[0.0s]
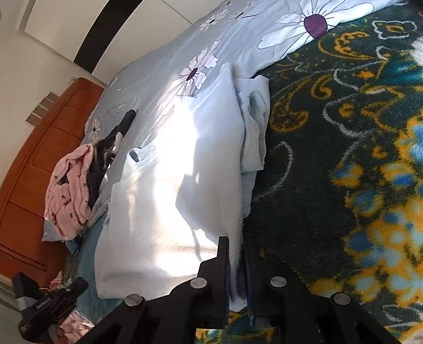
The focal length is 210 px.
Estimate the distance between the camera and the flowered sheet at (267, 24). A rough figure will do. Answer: Around 0.25 meters.
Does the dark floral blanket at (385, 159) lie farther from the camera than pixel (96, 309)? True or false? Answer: False.
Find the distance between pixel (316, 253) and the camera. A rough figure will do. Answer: Around 0.10 meters.
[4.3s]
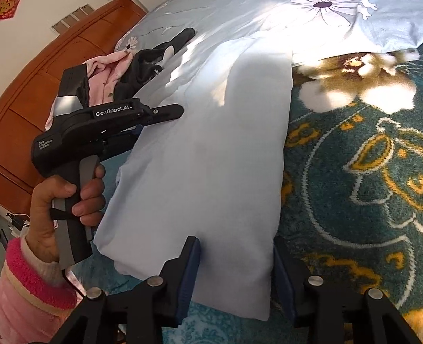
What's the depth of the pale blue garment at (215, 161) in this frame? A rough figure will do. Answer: Around 0.15 meters.
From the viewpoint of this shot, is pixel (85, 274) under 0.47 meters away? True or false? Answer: True.
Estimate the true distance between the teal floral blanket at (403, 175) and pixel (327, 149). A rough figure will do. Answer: Around 0.05 meters.
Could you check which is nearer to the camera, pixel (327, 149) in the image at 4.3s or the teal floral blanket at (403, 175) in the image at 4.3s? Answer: The teal floral blanket at (403, 175) in the image at 4.3s.
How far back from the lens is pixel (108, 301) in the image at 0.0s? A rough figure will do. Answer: Around 0.28 meters.
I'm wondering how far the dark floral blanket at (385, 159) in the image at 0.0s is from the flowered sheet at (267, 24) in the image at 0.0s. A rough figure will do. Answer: Around 0.27 meters.
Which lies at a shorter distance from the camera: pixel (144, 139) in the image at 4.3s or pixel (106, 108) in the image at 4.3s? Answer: Pixel (106, 108) in the image at 4.3s.
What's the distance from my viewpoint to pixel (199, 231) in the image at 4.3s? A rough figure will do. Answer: Around 0.13 meters.
